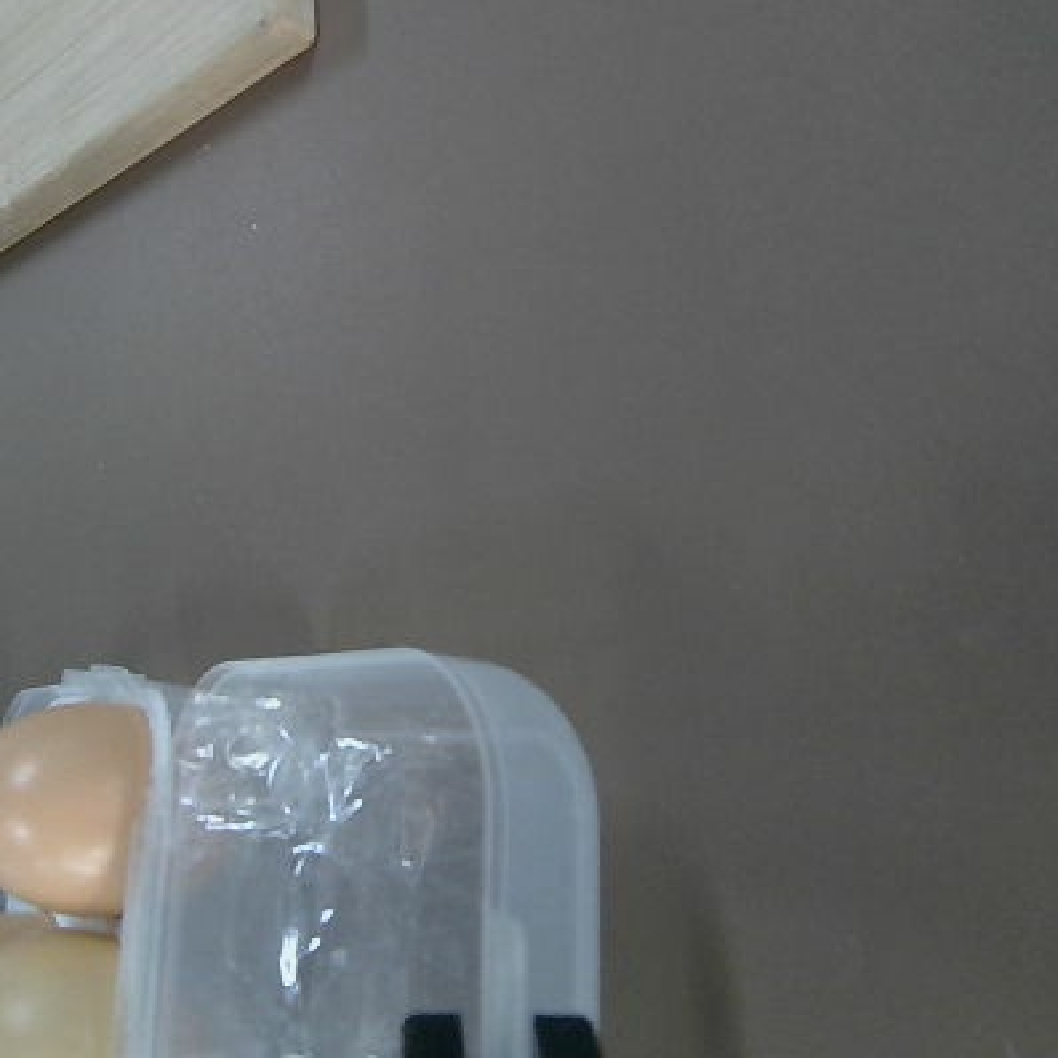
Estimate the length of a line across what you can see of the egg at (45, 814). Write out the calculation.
Actual span ≈ 3.6 cm
Opposite edges: (27, 903), (69, 707)
Span in the image = √((69 − 27)² + (903 − 707)²) = 200 px
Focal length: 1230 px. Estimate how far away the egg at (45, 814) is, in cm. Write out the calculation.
Distance = focal length × actual span / span in the image = 1230 × 3.6 / 200 = 22.1 cm
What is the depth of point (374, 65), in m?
0.313
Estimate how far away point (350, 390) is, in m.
0.300
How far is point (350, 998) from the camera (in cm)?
20.4
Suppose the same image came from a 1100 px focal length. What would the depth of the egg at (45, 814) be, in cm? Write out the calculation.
Distance = focal length × actual span / span in the image = 1100 × 3.6 / 200 = 19.8 cm
